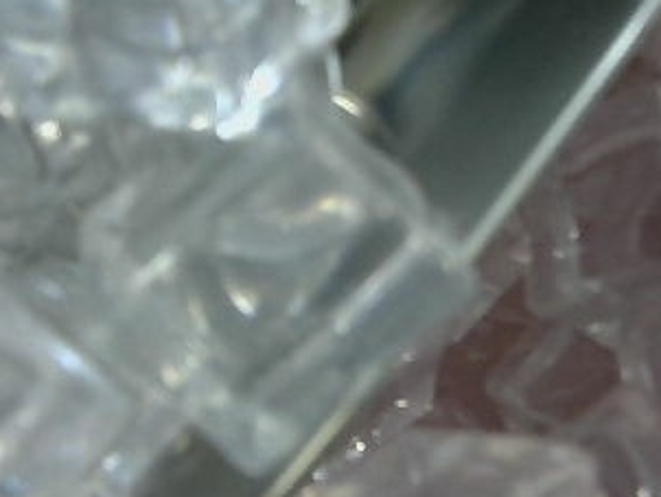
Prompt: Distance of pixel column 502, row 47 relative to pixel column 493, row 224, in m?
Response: 0.025 metres

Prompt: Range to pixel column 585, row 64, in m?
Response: 0.137 metres

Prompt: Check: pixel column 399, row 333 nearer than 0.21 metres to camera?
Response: Yes

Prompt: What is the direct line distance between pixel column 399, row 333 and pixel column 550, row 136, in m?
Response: 0.038 metres

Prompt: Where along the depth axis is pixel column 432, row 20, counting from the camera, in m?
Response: 0.139 metres

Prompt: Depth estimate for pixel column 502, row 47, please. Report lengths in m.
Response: 0.138 metres

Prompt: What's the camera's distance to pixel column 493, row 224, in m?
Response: 0.134 metres

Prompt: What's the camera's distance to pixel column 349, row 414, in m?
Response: 0.121 metres

